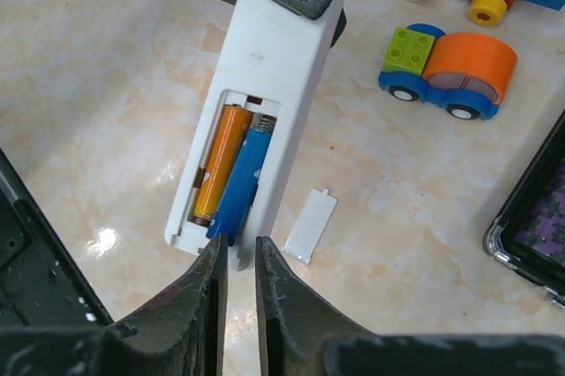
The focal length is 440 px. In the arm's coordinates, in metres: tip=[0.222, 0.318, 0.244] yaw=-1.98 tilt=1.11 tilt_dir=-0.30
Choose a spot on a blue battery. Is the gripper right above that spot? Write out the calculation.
Blue battery: at (243, 177)
Spot straight below the gripper: (245, 247)
Gap right in the image ≈ 0.000 m
Gap up in the image ≈ 0.024 m
Image right, in the arm's axes = (cos(yaw), sin(yaw)) = (cos(-1.98), sin(-1.98)) = (-0.398, -0.917)
Image up, in the arm's axes = (-sin(yaw), cos(yaw)) = (0.917, -0.398)
Move = gap right × image right + gap up × image up = 0.000 × (-0.398, -0.917) + 0.024 × (0.917, -0.398) = (0.022, -0.010) m
New position = tip + move = (0.222, 0.318) + (0.022, -0.010) = (0.244, 0.308) m
Length of the move = √(0.022² + (-0.010)²) = 0.024 m
Lined up (within 0.02 m)? 0.024 ≥ 0.02, so no
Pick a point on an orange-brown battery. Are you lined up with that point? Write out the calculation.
Orange-brown battery: at (220, 157)
Spot straight below the gripper: (245, 247)
Gap right in the image ≈ -0.009 m
Gap up in the image ≈ 0.032 m
Image right, in the arm's axes = (cos(yaw), sin(yaw)) = (cos(-1.98), sin(-1.98)) = (-0.398, -0.917)
Image up, in the arm's axes = (-sin(yaw), cos(yaw)) = (0.917, -0.398)
Move = gap right × image right + gap up × image up = -0.009 × (-0.398, -0.917) + 0.032 × (0.917, -0.398) = (0.033, -0.004) m
New position = tip + move = (0.222, 0.318) + (0.033, -0.004) = (0.255, 0.314) m
Length of the move = √(0.033² + (-0.004)²) = 0.033 m
Lined up (within 0.02 m)? 0.033 ≥ 0.02, so no
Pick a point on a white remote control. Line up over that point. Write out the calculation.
White remote control: at (281, 60)
Spot straight below the gripper: (245, 247)
Gap right in the image ≈ 0.016 m
Gap up in the image ≈ 0.065 m
Image right, in the arm's axes = (cos(yaw), sin(yaw)) = (cos(-1.98), sin(-1.98)) = (-0.398, -0.917)
Image up, in the arm's axes = (-sin(yaw), cos(yaw)) = (0.917, -0.398)
Move = gap right × image right + gap up × image up = 0.016 × (-0.398, -0.917) + 0.065 × (0.917, -0.398) = (0.053, -0.041) m
New position = tip + move = (0.222, 0.318) + (0.053, -0.041) = (0.275, 0.277) m
Length of the move = √(0.053² + (-0.041)²) = 0.067 m
Already lined up (within 0.02 m)? 0.067 ≥ 0.02, so no
